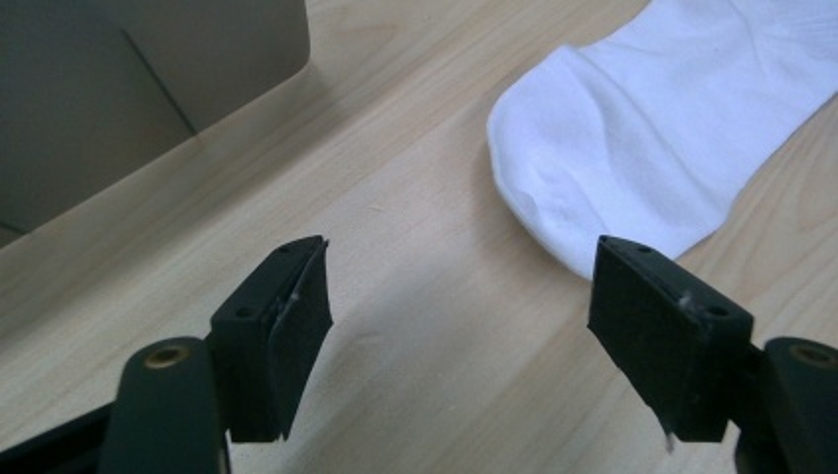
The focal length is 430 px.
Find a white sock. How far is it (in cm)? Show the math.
Pixel: (639, 127)
Endpoints: (620, 29), (736, 193)
Apparent span = √((736 - 620)² + (193 - 29)²) = 201 px
Real span ≈ 8.6 cm
Distance = focal length × real span / apparent span = 430 × 8.6 / 201 = 18.4 cm
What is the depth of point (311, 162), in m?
0.152
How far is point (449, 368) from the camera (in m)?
0.131
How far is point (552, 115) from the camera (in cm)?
16.1
